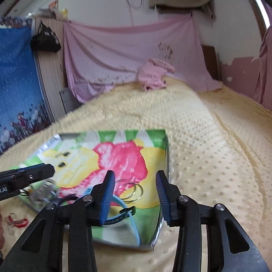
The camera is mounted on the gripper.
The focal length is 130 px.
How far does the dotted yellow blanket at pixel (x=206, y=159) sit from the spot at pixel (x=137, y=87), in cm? 97.0 cm.
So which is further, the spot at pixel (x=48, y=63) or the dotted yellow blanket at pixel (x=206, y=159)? The spot at pixel (x=48, y=63).
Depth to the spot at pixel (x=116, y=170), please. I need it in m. 0.258 m.
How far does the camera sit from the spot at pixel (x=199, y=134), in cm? 33.3 cm.
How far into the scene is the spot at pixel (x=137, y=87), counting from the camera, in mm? 1072 mm.
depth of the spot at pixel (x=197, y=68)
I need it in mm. 1214 mm.
